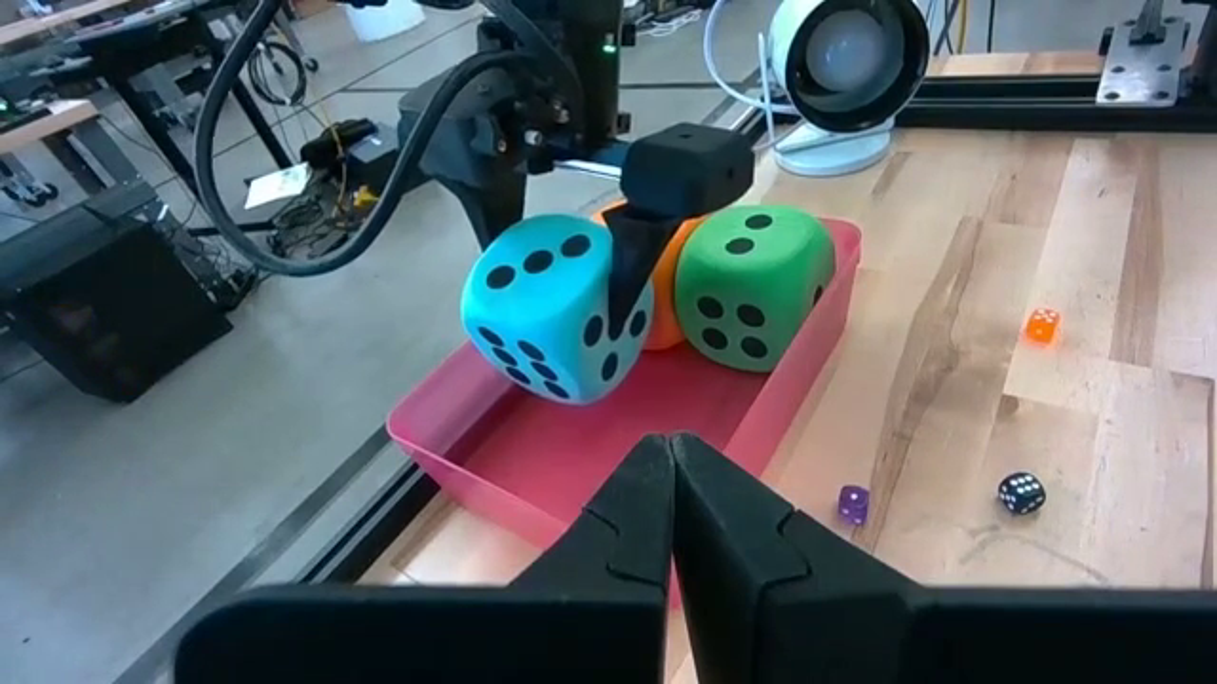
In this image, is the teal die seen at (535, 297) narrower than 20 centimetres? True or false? True
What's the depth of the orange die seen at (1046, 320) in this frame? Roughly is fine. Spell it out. Thirty-five centimetres
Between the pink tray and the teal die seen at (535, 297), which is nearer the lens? The teal die
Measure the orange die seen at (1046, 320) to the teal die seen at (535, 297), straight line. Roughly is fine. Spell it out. Twenty-nine centimetres
